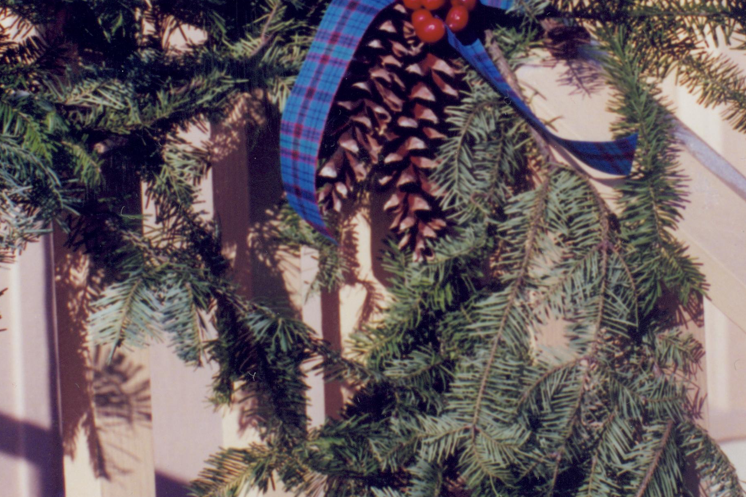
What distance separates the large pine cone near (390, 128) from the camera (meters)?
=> 1.035 m
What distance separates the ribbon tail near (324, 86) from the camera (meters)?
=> 0.999 m
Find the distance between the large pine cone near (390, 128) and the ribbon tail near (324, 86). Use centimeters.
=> 5.7 cm
